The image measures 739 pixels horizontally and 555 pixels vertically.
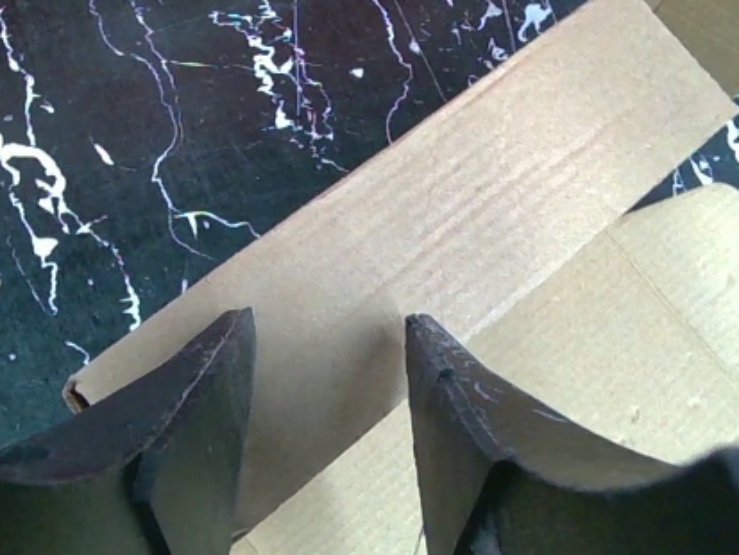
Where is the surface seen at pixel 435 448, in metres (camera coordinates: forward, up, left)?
(0.105, -0.025, -0.010)

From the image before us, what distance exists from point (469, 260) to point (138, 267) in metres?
0.129

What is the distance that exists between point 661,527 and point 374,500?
0.665 ft

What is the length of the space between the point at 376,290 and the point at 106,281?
122mm

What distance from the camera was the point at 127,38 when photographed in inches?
10.24

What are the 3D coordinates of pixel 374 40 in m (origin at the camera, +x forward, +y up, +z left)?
(0.277, 0.096, -0.002)

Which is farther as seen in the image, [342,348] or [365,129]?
[365,129]

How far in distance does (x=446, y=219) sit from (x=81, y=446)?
0.108 meters

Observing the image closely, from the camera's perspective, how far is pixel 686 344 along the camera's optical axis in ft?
0.870

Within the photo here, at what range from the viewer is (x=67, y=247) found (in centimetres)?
23.9

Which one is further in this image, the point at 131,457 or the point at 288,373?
the point at 288,373

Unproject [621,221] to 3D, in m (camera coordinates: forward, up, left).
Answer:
(0.273, 0.022, -0.097)

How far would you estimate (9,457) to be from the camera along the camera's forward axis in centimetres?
7.3

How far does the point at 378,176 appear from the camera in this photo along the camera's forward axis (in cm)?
16.6

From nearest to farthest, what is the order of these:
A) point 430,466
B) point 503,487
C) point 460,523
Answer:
point 503,487 → point 460,523 → point 430,466

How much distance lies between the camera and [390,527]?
0.233m

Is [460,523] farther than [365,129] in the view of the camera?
No

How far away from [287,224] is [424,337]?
1.93 inches

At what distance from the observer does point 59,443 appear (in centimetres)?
7.9

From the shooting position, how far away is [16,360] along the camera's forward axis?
228mm

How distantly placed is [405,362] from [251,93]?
0.485 feet

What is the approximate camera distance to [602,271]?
0.267 meters

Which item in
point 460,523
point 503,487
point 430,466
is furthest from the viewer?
point 430,466
